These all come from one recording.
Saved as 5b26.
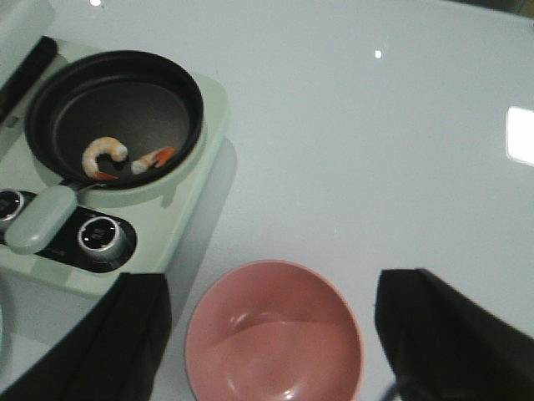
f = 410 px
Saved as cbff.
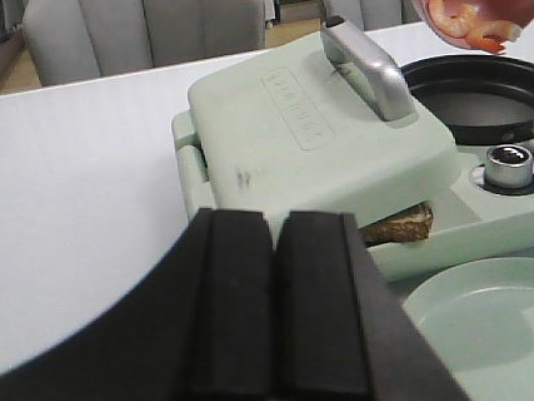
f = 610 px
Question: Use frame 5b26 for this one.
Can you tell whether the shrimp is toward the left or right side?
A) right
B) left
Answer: B

